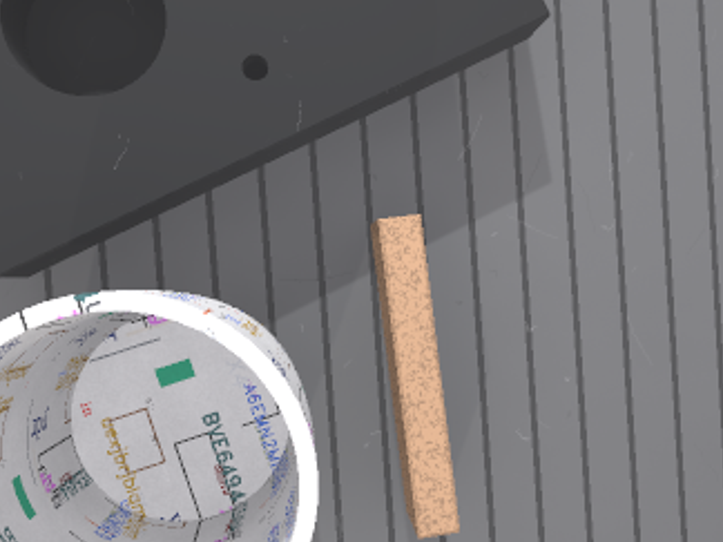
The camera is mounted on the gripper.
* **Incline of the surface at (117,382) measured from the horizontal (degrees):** 0
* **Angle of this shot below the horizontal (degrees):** 87
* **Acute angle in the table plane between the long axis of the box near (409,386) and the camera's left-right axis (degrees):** 83
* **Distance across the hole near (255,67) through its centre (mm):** 6
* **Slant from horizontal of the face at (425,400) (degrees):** 0
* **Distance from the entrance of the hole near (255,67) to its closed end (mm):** 7
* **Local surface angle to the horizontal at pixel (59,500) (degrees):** 87
